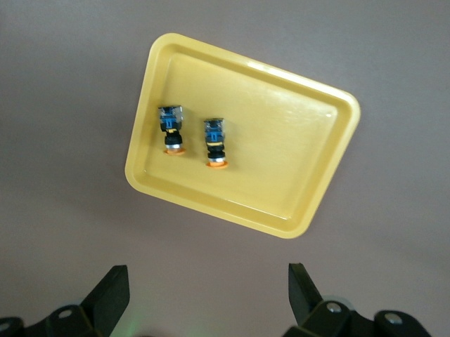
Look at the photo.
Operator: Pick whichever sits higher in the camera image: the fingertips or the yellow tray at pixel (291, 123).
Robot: the yellow tray at pixel (291, 123)
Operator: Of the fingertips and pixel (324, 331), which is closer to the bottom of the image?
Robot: pixel (324, 331)
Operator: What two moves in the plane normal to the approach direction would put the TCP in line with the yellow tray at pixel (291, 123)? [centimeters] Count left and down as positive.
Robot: [-12.0, -10.2]
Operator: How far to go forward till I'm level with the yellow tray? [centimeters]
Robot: 29.5
